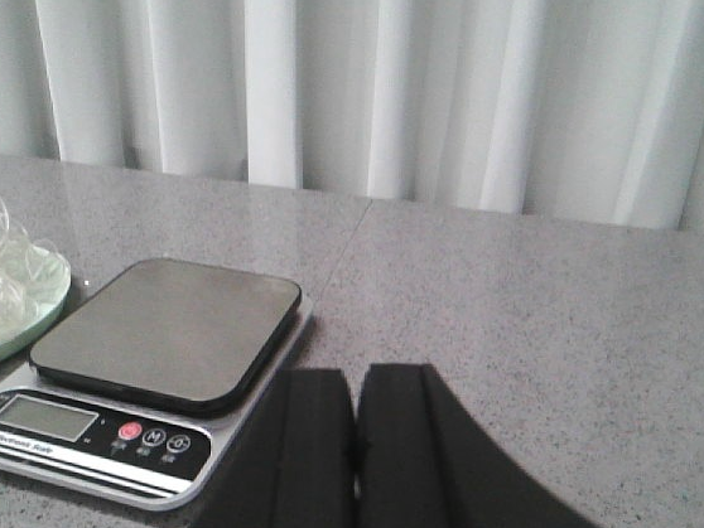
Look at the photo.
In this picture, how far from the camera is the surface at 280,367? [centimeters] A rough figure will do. About 40 cm.
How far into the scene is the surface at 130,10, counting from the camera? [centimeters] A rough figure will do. About 72 cm.
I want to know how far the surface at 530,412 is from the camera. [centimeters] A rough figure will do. About 40 cm.
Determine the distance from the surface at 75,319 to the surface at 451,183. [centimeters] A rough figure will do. About 45 cm.
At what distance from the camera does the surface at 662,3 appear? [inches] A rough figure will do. About 23 in.
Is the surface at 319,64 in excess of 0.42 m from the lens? Yes.
